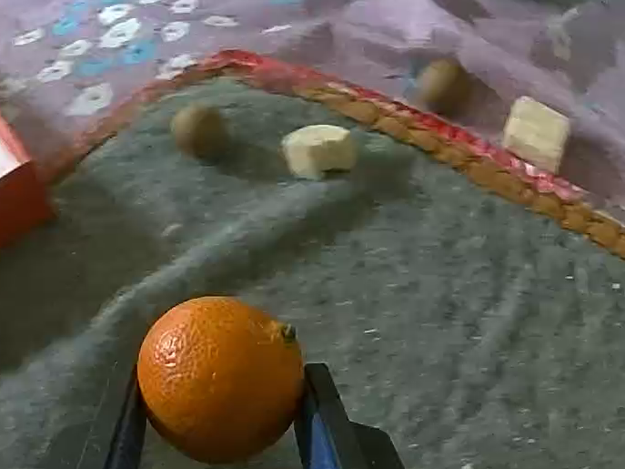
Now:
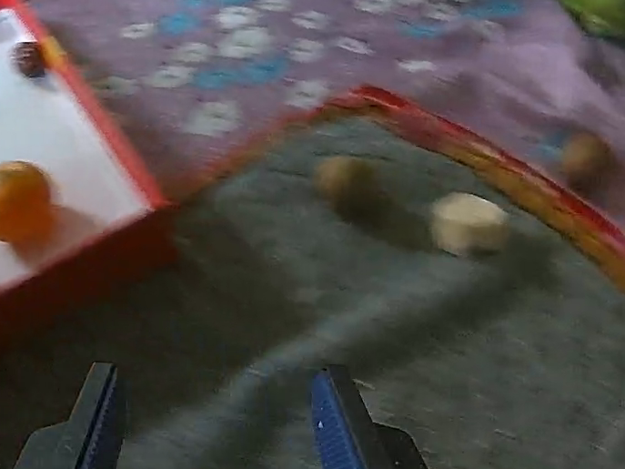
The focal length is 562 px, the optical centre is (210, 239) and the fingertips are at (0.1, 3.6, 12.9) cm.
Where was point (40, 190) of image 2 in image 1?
out of view
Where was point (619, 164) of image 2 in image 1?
[476, 81]
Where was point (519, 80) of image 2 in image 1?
[378, 25]
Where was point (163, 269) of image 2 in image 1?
[41, 226]
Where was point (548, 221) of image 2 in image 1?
[402, 139]
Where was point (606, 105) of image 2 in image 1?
[462, 31]
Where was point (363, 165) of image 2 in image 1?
[213, 112]
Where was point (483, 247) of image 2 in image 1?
[333, 166]
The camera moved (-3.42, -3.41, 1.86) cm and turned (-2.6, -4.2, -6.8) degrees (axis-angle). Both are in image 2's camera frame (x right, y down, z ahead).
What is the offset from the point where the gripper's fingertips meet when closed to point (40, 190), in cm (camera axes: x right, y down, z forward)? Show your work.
Same point in image 1: out of view, so can't triangulate
Depth by eye: about 21.1 cm
Right of the camera: about -6.6 cm
Down from the camera: about -1.9 cm
From the fingertips = (right, down, depth) - fingertips = (-6.6, -1.9, 21.1) - (0.1, 3.6, 12.9) = (-6.7, -5.5, 8.2) cm
Between the fingers? no
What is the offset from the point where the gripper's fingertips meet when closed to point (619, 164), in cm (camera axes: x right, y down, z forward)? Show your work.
Same point in image 1: (476, 81)
Lens distortion: significant, but it mostly cancels in the depth
Without the rotation = (476, 81) rotated by (2.6, 4.2, 6.8) degrees = (552, 83)
Disparity in y = 83 - 164 = -81 px
Pixels from centre = 83 - 239 = -156 px
Depth = (focal length * move down - pixels from centre * move ahead) / disparity = (562 * (-3.41) - (-156) * 1.86) / (-81) = (-1916.42 - (-290.16)) / (-81) = -1626.26 / (-81) = 20.1 cm
Right of the camera: about 18.3 cm
Down from the camera: about -3.4 cm
From the fingertips = (right, down, depth) - fingertips = (18.3, -3.4, 20.1) - (0.1, 3.6, 12.9) = (18.2, -7.0, 7.2) cm
Between the fingers? no
